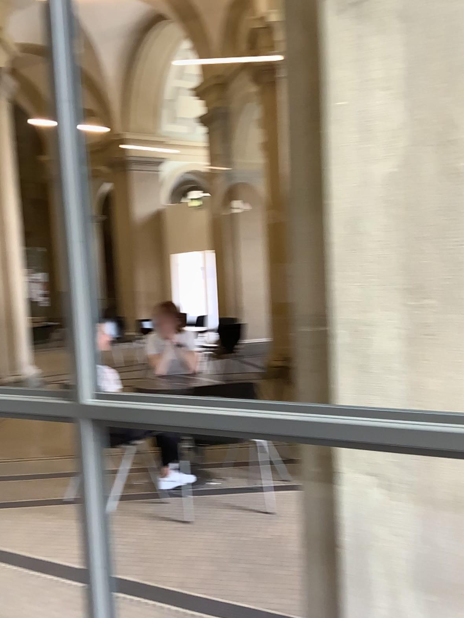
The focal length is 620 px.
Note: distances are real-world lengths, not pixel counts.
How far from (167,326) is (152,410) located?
3516 millimetres

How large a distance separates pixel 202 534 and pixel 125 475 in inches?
43.4

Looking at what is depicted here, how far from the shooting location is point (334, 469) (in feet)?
5.59

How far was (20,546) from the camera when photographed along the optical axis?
3.40 meters

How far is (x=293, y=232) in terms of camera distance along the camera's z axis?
1883 millimetres

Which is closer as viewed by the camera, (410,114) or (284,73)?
(410,114)

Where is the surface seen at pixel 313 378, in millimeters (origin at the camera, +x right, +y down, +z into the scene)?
(242, 208, 1850)

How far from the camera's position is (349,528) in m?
1.65

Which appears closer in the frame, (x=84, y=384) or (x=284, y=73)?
(x=84, y=384)

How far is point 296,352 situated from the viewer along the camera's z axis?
191cm

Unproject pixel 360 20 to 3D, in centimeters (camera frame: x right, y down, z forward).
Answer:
(31, -70, 155)

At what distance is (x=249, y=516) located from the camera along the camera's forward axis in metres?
3.70

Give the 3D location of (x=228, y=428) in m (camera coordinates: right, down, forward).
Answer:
(-0.01, 0.26, 1.34)

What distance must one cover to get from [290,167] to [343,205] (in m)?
0.32

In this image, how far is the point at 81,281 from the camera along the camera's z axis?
146cm

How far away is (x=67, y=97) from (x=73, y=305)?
486mm

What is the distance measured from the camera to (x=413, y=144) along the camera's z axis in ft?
4.94

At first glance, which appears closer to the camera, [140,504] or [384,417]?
[384,417]

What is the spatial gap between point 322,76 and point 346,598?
1.43 m

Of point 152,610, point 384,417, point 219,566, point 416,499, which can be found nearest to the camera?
point 384,417

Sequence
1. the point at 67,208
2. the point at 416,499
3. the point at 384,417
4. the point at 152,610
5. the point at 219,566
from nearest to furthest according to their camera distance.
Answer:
the point at 384,417, the point at 67,208, the point at 416,499, the point at 152,610, the point at 219,566

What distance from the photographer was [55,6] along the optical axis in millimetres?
1447

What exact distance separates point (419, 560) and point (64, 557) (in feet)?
7.55
